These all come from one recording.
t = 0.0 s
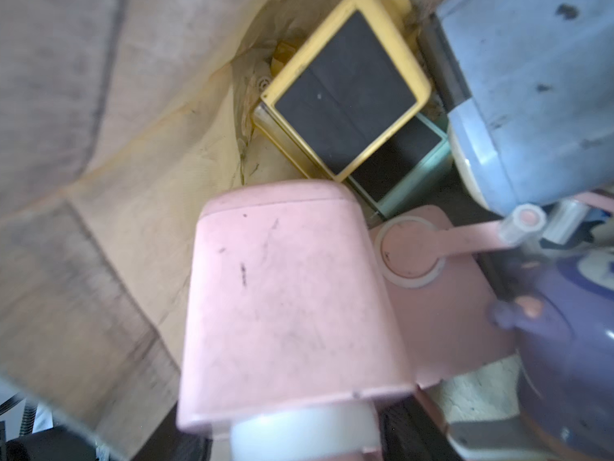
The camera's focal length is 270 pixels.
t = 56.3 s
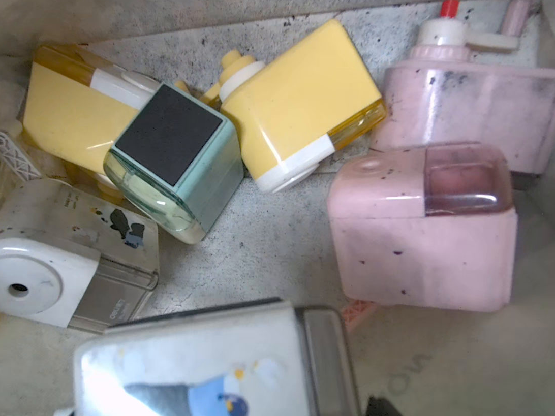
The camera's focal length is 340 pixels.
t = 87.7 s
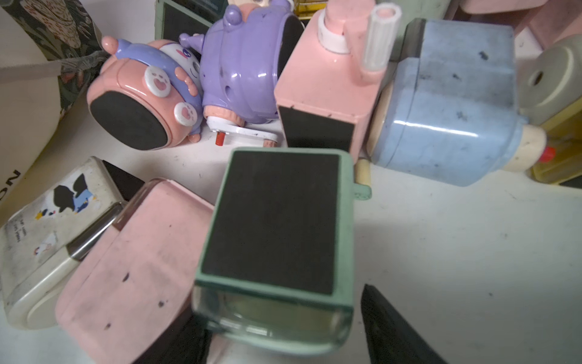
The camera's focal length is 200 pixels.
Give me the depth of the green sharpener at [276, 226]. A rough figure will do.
The camera sees the green sharpener at [276, 226] at a depth of 0.07 metres.
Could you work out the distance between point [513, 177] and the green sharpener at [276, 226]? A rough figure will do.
The 3D distance between point [513, 177] and the green sharpener at [276, 226] comes to 0.17 metres.
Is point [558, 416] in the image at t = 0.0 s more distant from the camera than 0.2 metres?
nope
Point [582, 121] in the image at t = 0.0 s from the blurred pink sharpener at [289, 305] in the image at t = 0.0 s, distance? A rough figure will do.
Straight-line distance, point [582, 121] in the image at t = 0.0 s to the blurred pink sharpener at [289, 305] in the image at t = 0.0 s: 0.11 metres.
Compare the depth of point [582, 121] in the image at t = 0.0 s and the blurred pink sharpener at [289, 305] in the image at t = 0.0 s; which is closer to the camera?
Measured from the camera, the closer of point [582, 121] in the image at t = 0.0 s and the blurred pink sharpener at [289, 305] in the image at t = 0.0 s is the blurred pink sharpener at [289, 305] in the image at t = 0.0 s.
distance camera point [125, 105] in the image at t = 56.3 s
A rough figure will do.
The range from the camera to point [125, 105] in the image at t = 56.3 s is 0.20 metres.
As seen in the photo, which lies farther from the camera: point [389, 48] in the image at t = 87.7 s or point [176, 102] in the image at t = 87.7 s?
Checking point [389, 48] in the image at t = 87.7 s against point [176, 102] in the image at t = 87.7 s, the farther from the camera turns out to be point [176, 102] in the image at t = 87.7 s.
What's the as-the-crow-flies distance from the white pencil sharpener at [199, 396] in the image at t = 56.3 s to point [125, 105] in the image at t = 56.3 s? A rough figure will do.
Going straight from the white pencil sharpener at [199, 396] in the image at t = 56.3 s to point [125, 105] in the image at t = 56.3 s covers 0.18 metres.
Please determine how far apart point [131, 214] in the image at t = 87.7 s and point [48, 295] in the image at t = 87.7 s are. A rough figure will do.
The 3D distance between point [131, 214] in the image at t = 87.7 s and point [48, 295] in the image at t = 87.7 s comes to 0.06 metres.
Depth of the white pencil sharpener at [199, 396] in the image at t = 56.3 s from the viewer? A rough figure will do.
The white pencil sharpener at [199, 396] in the image at t = 56.3 s lies at roughly 0.07 metres from the camera.
